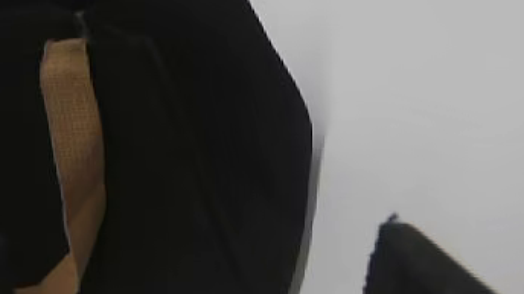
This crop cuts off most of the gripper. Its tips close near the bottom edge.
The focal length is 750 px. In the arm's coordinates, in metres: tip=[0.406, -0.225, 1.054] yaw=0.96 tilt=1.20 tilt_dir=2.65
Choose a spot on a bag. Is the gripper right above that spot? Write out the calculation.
Bag: at (104, 113)
Going straight down, the gripper lands: below the image
Gap right in the image ≈ -0.079 m
Gap up in the image ≈ 0.189 m
Image right, in the arm's axes = (cos(yaw), sin(yaw)) = (cos(0.96), sin(0.96)) = (0.574, 0.819)
Image up, in the arm's axes = (-sin(yaw), cos(yaw)) = (-0.819, 0.574)
Move = gap right × image right + gap up × image up = -0.079 × (0.574, 0.819) + 0.189 × (-0.819, 0.574) = (-0.200, 0.044) m
New position = tip + move = (0.406, -0.225) + (-0.200, 0.044) = (0.206, -0.181) m
Distance to move = √((-0.200)² + 0.044²) = 0.205 m
Lined up (within 0.02 m)? 0.205 ≥ 0.02, so no
